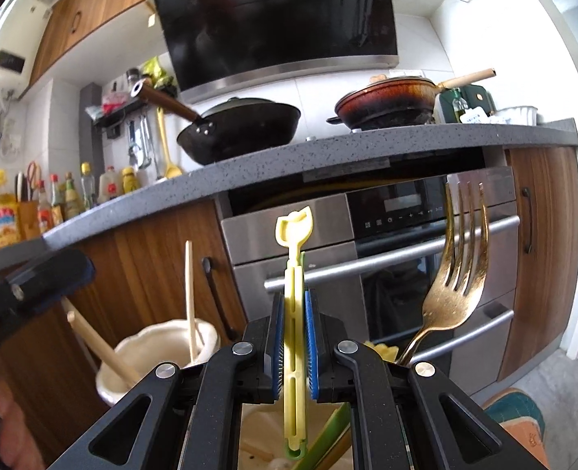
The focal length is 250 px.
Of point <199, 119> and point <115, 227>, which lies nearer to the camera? point <115, 227>
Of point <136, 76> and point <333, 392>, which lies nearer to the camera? point <333, 392>
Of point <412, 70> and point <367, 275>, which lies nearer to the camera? point <367, 275>
